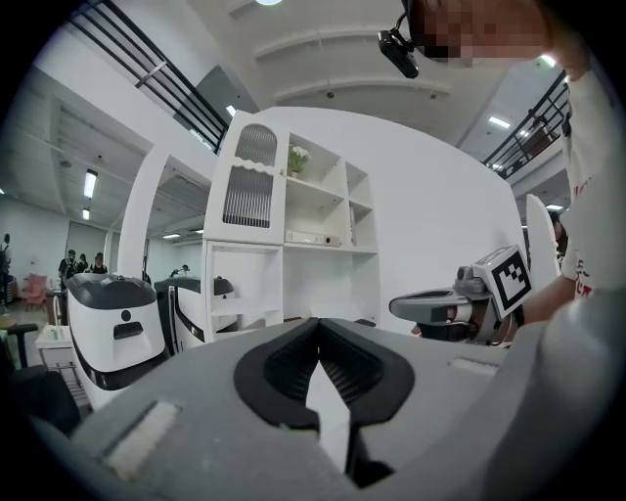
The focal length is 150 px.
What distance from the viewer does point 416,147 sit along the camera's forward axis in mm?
1160

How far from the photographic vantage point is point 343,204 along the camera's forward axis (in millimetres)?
844

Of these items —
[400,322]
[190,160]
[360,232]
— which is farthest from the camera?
[190,160]

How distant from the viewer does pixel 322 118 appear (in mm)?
1461

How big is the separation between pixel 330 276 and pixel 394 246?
0.521 m

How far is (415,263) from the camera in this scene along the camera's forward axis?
0.856 m

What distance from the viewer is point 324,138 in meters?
1.324

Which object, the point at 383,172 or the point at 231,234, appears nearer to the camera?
the point at 231,234

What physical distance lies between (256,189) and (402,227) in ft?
3.052

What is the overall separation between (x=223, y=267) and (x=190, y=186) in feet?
5.238

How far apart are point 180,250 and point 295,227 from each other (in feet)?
20.209

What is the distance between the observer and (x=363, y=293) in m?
1.036

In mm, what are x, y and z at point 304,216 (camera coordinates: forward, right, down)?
(965, -66, -213)

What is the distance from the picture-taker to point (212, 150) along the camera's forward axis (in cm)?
180.3

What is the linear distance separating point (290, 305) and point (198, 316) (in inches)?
27.30

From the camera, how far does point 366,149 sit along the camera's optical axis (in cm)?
119.7

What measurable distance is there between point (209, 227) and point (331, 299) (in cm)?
93.9

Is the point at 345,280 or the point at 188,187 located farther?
the point at 188,187

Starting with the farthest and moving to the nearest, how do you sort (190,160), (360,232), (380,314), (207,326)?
(190,160) > (360,232) > (380,314) > (207,326)

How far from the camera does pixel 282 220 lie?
22.94 inches

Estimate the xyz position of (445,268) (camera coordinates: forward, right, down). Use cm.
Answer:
(81.1, 89.3, 13.5)

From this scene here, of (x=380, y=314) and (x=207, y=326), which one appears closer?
(x=207, y=326)

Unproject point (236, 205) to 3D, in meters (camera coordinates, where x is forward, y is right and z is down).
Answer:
(0.490, -0.285, -0.156)
